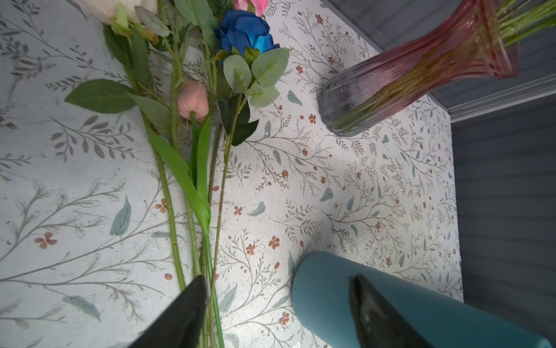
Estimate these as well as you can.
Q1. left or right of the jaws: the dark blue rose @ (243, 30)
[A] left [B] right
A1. A

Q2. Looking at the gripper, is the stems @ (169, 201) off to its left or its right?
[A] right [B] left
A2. B

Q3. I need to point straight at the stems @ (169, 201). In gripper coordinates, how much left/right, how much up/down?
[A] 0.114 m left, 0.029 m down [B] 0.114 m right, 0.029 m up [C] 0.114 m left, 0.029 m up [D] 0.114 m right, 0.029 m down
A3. A

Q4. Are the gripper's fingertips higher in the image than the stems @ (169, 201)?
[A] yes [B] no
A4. B

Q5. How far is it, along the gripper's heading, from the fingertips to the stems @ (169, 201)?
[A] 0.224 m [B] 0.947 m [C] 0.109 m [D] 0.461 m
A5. C

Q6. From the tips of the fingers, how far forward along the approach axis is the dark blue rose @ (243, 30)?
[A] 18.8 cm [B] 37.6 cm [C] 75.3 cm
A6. A

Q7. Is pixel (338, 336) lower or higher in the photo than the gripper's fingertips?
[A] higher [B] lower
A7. B

